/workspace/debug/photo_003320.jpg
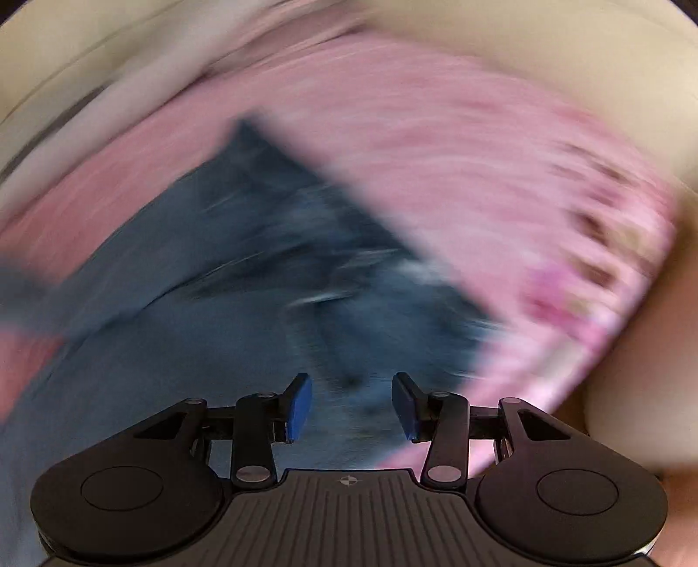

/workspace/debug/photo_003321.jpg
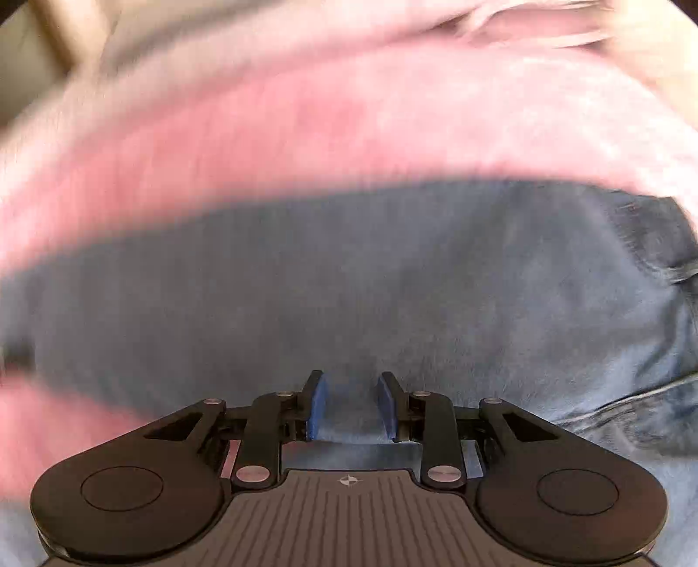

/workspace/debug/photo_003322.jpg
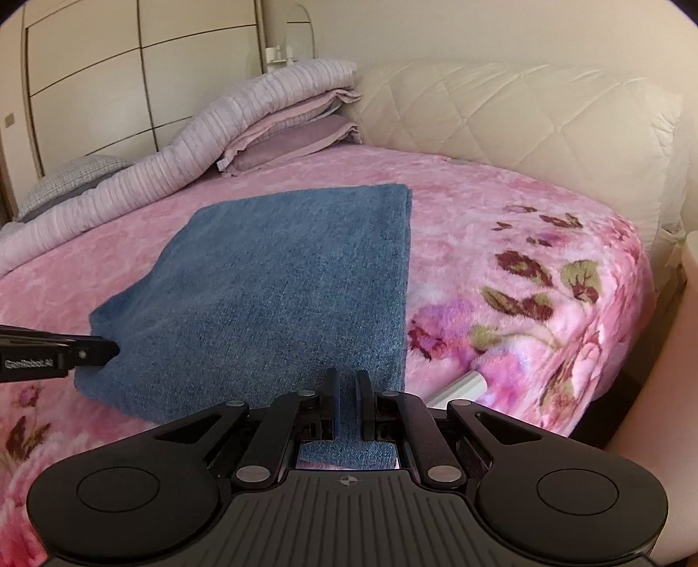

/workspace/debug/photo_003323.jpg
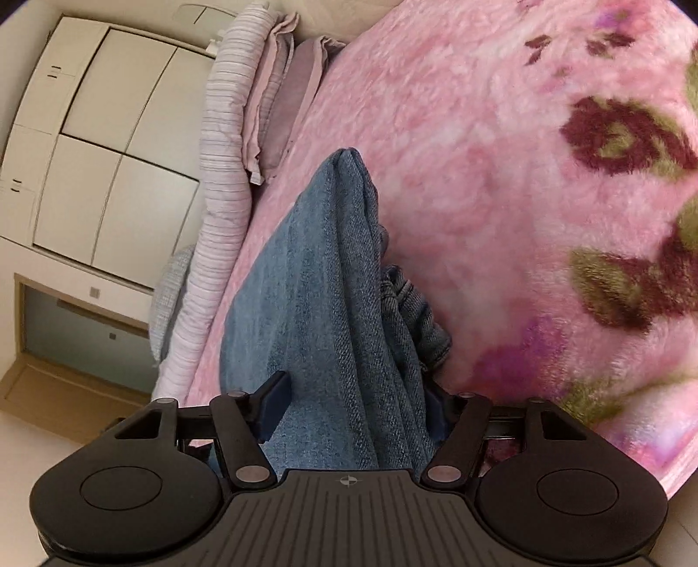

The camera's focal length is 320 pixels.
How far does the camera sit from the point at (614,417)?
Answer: Its depth is about 7.3 cm.
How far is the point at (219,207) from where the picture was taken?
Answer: 74.4 cm.
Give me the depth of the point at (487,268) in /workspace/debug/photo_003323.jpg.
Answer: Approximately 13.9 cm.
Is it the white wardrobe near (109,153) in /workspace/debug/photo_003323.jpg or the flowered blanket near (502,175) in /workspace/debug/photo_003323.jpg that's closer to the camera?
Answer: The flowered blanket is closer.
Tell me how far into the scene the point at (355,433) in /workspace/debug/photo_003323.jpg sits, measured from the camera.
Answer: It's roughly 9.4 cm from the lens.
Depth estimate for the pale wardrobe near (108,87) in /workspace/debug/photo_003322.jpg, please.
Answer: The depth is 130.1 cm.
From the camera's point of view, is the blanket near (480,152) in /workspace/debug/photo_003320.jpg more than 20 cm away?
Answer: Yes.
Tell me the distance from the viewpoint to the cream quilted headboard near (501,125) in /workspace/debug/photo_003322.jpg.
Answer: Roughly 51.8 cm from the viewpoint.
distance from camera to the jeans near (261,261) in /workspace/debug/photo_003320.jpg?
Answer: 25.7 cm from the camera.
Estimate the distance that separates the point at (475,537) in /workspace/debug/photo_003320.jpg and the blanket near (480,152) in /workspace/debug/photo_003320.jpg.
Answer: I'd say 37.2 cm.
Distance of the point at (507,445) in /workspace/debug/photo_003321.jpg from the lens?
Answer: The depth is 6.4 cm.
